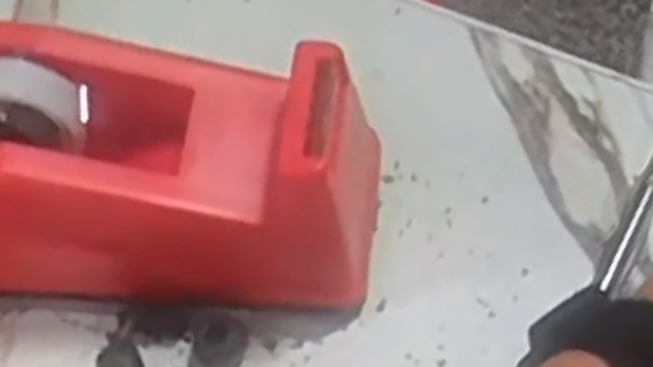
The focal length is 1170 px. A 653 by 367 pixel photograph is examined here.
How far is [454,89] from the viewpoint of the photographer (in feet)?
1.27

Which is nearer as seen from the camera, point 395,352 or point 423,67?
point 395,352

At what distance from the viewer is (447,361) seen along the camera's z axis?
1.119 feet

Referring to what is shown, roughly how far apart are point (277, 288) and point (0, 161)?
0.280 feet

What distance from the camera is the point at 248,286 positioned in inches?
13.52

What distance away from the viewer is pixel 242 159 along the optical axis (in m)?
0.32

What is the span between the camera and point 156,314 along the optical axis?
1.158ft

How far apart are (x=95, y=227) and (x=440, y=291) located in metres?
0.10

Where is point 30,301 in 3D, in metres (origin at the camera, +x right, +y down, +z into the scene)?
(-0.090, 0.036, 0.362)

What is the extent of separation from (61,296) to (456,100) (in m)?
0.14

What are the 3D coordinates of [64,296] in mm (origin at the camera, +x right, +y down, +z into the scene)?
(-78, 34, 357)

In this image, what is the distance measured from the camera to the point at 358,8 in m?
0.41

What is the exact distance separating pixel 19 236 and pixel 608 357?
165mm

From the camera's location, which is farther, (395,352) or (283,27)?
(283,27)

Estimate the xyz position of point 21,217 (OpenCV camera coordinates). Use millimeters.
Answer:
(-83, 9, 324)

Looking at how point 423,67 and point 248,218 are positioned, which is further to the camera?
point 423,67

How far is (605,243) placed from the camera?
355 millimetres

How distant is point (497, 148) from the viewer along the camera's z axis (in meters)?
0.37

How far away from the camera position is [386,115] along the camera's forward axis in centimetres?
38.2

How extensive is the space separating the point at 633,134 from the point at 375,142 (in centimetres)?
8.3

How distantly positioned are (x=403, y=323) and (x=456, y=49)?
0.334ft
